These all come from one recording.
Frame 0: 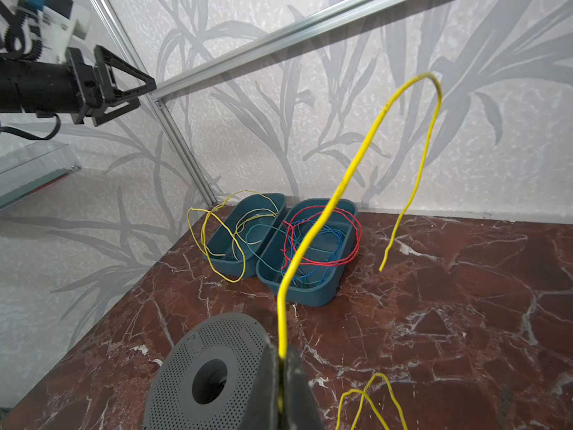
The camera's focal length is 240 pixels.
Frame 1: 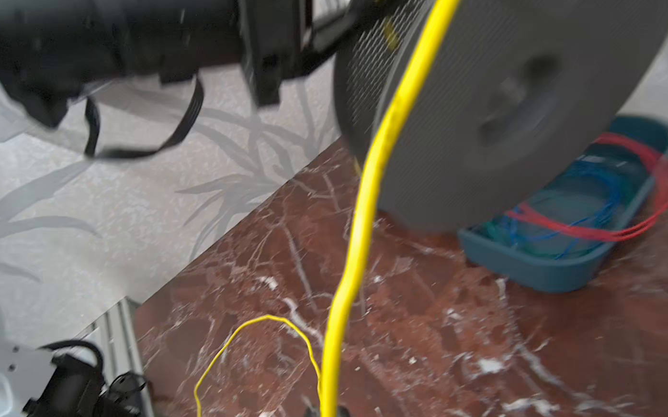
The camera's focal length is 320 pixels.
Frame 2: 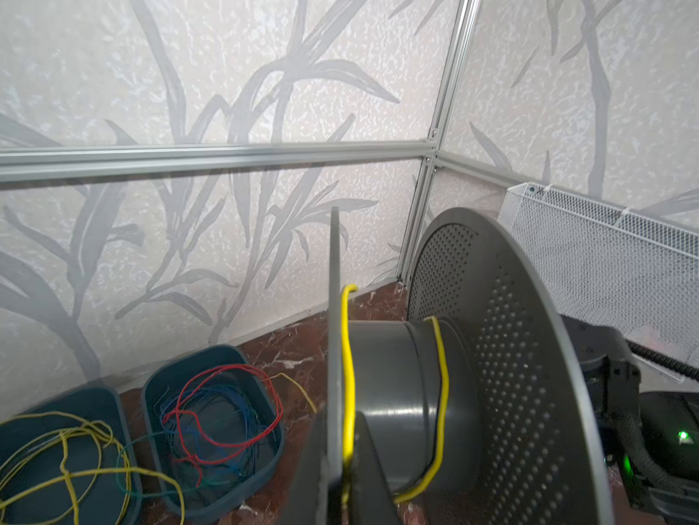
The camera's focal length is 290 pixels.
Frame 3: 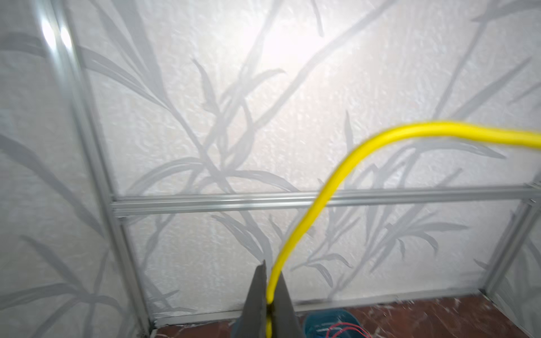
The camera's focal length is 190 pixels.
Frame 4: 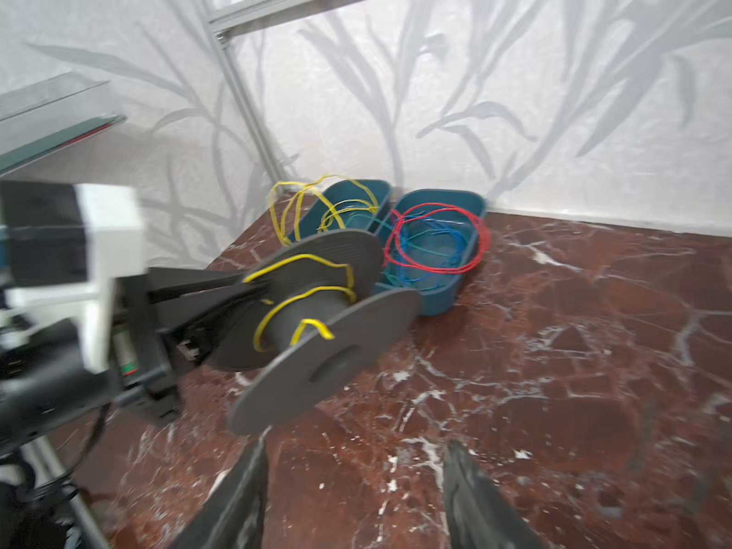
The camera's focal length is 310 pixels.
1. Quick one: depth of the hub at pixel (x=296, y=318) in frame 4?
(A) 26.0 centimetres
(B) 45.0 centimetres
(A) 26.0 centimetres
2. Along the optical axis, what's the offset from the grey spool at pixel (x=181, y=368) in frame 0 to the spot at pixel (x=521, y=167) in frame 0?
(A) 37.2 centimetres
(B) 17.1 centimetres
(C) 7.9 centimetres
(C) 7.9 centimetres
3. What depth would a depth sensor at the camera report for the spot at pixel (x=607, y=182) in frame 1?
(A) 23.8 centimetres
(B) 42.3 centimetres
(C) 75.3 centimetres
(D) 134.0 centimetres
(B) 42.3 centimetres
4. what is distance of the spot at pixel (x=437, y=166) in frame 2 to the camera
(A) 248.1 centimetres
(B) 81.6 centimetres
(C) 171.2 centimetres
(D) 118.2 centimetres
(B) 81.6 centimetres
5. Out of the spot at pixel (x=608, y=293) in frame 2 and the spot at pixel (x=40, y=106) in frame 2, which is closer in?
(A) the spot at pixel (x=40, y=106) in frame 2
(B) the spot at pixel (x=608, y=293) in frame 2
(A) the spot at pixel (x=40, y=106) in frame 2
